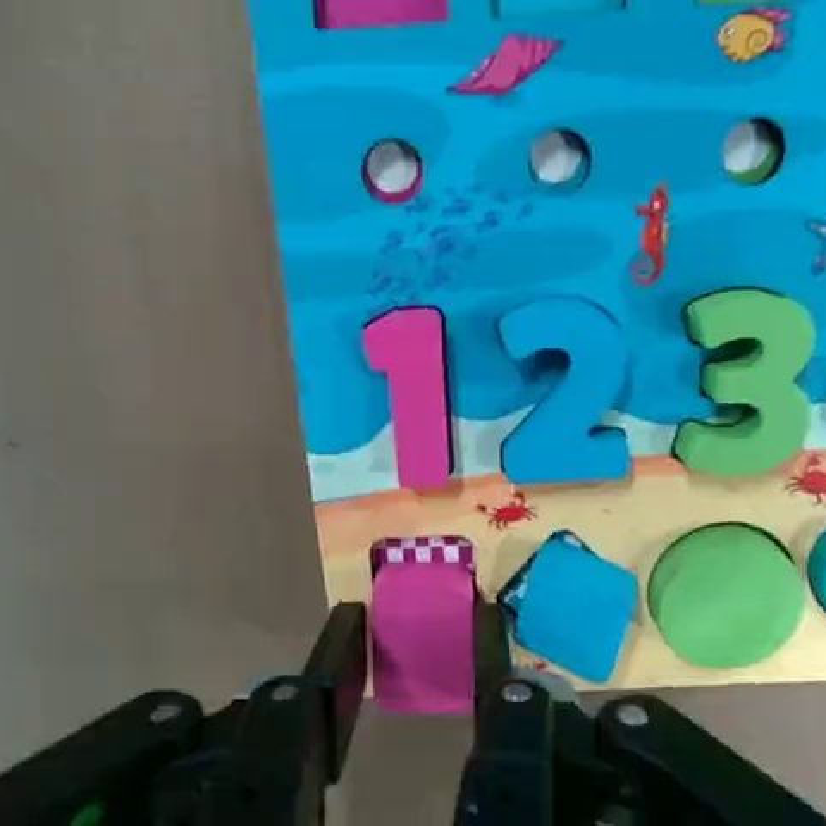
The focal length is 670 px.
Input: Operator question: is the blue square on the right of the gripper?
1) Yes
2) No
Output: 1
Input: I'd like to know the vertical offset, gripper frame, from my fingers' line to the blue square.
Output: up by 8 millimeters
